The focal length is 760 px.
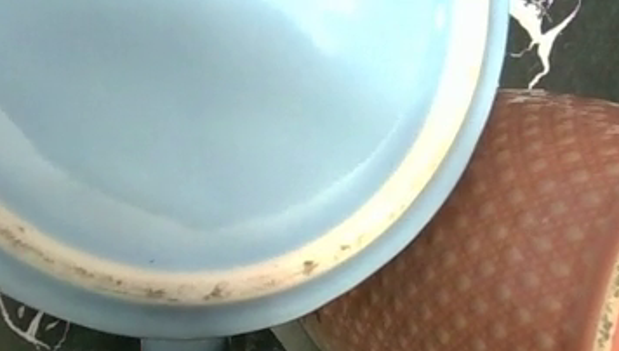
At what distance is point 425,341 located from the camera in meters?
0.14

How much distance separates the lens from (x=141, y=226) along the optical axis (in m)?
0.10

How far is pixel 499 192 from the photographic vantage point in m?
0.13

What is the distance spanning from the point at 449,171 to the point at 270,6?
0.04 m

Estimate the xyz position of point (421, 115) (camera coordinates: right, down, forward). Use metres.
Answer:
(0.016, -0.009, 0.116)

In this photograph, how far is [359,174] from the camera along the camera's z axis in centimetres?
11.3

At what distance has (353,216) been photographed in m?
0.11

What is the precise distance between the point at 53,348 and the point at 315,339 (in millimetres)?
69

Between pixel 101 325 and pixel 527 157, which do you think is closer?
pixel 101 325

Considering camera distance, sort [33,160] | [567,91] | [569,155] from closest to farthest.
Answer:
[33,160] < [569,155] < [567,91]

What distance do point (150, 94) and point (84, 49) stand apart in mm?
10

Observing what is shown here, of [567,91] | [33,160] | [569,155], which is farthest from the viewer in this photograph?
[567,91]

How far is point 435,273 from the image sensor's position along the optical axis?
0.442 feet

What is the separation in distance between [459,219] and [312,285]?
0.03 m

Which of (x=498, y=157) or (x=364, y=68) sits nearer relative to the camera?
(x=364, y=68)

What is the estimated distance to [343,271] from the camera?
11.5cm

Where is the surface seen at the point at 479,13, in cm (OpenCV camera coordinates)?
(2.5, -2.4, 11.8)

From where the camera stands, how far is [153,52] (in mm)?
102

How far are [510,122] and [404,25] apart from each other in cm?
4.0

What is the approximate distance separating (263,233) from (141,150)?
0.02 m

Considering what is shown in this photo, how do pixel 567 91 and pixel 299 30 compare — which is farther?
pixel 567 91

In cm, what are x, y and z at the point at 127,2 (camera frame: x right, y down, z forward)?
(-2.4, -2.3, 10.0)

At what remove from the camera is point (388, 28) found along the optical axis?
11.2cm
